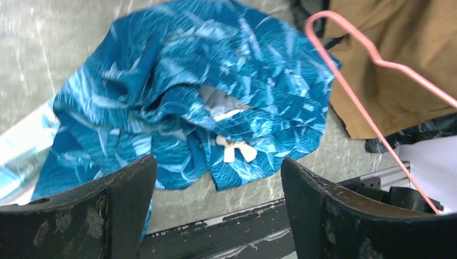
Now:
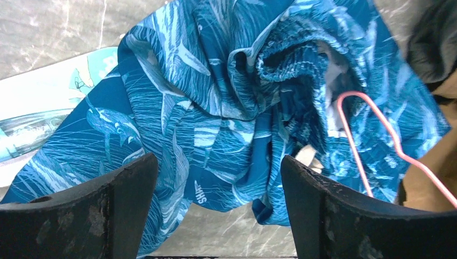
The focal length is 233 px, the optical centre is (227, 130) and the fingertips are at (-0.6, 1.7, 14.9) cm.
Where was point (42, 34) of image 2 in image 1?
[11, 98]
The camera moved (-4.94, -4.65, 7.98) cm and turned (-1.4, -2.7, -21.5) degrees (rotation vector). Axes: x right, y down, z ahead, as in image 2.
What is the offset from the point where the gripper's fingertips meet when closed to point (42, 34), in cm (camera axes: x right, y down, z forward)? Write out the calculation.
Match in image 1: (11, 98)
Lens distortion: small
Corrected for the turn = (11, 98) rotated by (1.4, 2.7, 21.5) degrees = (55, 21)
Disparity in x = 55 - 42 = 13 px
Pixels from centre = 55 - 227 = -172 px
Depth = (focal length * move right - pixels from centre * move ahead) / disparity = (233 * (-4.94) - (-172) * 7.98) / 13 = (-1151.02 - (-1372.56)) / 13 = 221.54 / 13 = 17.0 cm
Right of the camera ≈ -13.8 cm
Down from the camera ≈ -7.1 cm
Offset = (right, down, depth) - fingertips = (-13.8, -7.1, 17.0) - (-0.6, 1.7, 14.9) = (-13.2, -8.8, 2.1) cm
Would the fingertips close on that exact spot? no
